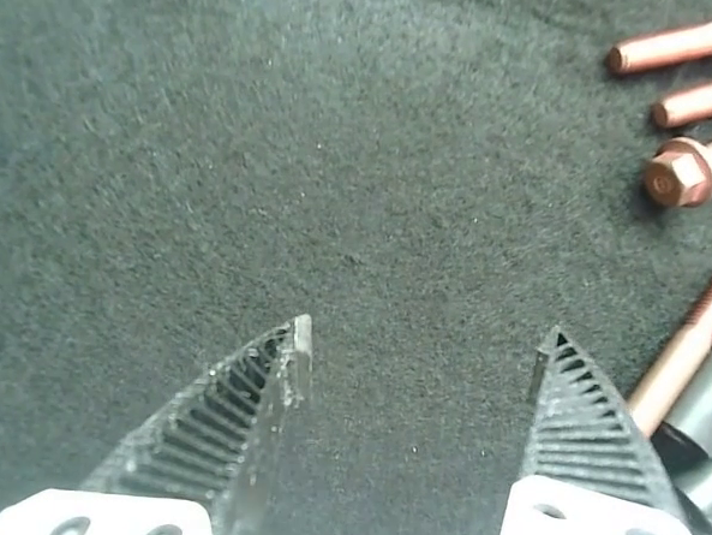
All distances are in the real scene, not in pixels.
How much is the distance from pixel (420, 248) to pixel (226, 85)? Spell it out.
=> Seventy-six millimetres.
Give an estimate of the distance between pixel (351, 198) and pixel (147, 64). Spell it out.
=> Seventy-three millimetres.
how far away is pixel (153, 95) from pixel (471, 317)
Spell it out.
=> One hundred sixteen millimetres.
Guess how far pixel (351, 198) is from the lens. Spell it out.
=> One hundred sixty-four millimetres.
Let me know whether pixel (147, 64) is farther from the camera than 80 millimetres. (Y/N)
=> Y.
Depth of pixel (153, 95) from the viewer? Spell it out.
=> One hundred sixty-three millimetres.
How far away from the viewer does pixel (471, 317) sit? Spell it out.
=> One hundred sixty-four millimetres.
camera to pixel (226, 85) distance pls
Spell it out.
=> One hundred sixty-three millimetres.
